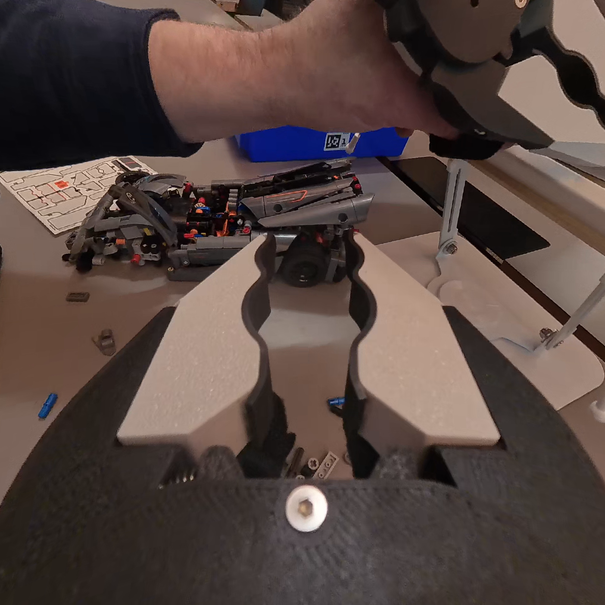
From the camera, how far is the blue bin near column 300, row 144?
19.8 inches.

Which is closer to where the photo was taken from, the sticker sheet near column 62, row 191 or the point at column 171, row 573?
The point at column 171, row 573.

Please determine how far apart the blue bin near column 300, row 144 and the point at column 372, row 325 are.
19.0 inches.

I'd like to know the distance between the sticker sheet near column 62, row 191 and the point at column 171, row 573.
18.9 inches.

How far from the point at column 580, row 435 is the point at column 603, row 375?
3.0 inches.

